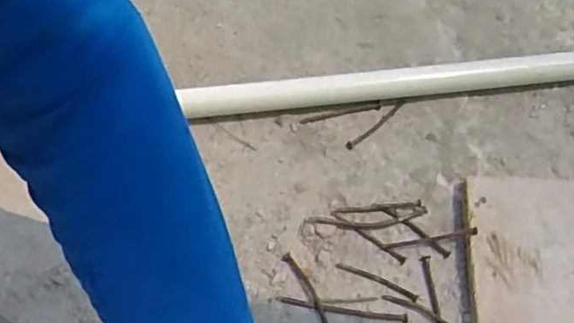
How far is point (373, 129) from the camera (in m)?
0.568
